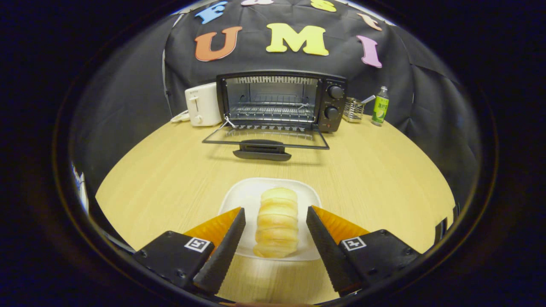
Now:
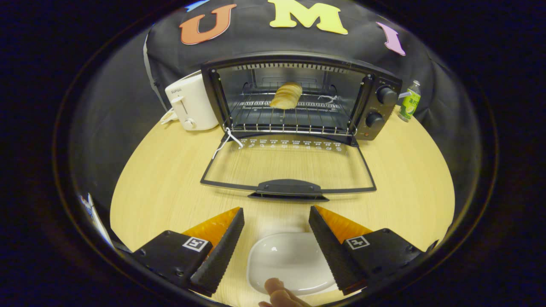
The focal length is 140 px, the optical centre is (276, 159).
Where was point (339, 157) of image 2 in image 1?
[306, 140]
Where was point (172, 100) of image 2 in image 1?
[189, 99]
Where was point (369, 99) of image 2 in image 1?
[323, 96]
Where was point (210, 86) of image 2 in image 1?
[219, 90]
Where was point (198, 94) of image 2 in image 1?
[209, 97]
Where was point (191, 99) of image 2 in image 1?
[203, 100]
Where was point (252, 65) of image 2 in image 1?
[250, 77]
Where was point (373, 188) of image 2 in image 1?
[327, 147]
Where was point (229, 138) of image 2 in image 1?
[227, 123]
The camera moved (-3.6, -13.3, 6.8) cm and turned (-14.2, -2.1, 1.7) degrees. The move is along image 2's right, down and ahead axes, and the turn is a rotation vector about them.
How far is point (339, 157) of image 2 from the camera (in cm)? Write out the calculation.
Match in image 1: (306, 140)
Lens distortion: small
Corrected for the turn = (306, 140) rotated by (14.2, 2.1, -1.7) degrees = (313, 101)
Disparity in y = 101 − 157 = -56 px
Pixels from centre = 101 − 159 = -58 px
Depth = (focal length × move down − pixels from centre × move ahead) ÷ disparity = (140 × (-13.3) − (-58) × 6.8) ÷ (-56) = (-1862 − (-394.4)) ÷ (-56) = -1467.6 ÷ (-56) = 26.2 cm
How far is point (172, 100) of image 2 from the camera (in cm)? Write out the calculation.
Match in image 1: (189, 99)
Lens distortion: too large to triangulate
Estimated depth ≈ 21.2 cm
